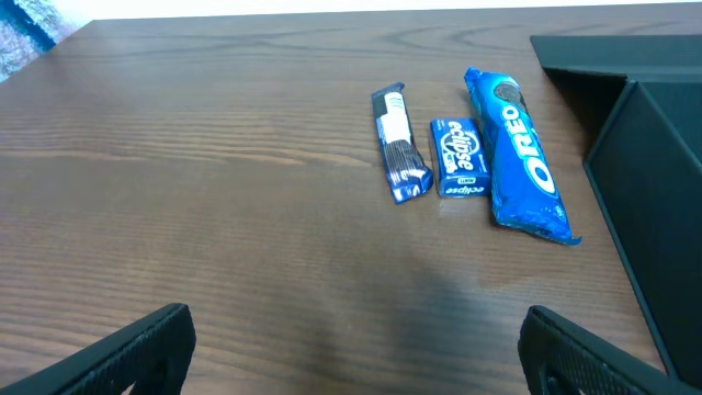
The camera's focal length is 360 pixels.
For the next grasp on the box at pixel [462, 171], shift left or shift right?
right
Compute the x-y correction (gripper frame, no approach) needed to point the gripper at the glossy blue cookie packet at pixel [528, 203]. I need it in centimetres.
right 11.5 centimetres / down 3.4 centimetres
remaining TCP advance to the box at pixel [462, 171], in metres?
about 0.182 metres
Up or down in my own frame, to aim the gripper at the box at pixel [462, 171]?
down
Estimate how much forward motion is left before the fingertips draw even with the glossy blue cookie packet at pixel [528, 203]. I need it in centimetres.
about 13.7 centimetres
